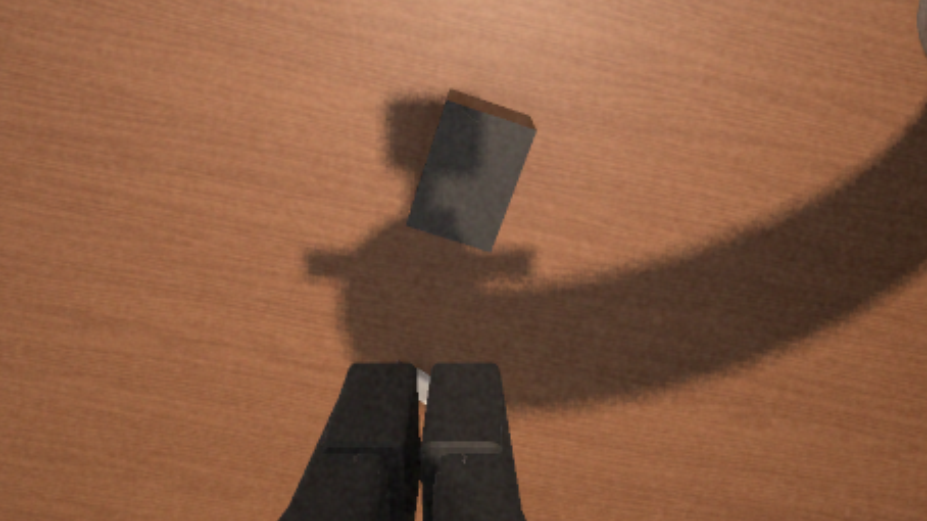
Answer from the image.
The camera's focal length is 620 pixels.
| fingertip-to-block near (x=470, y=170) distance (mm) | 257 |
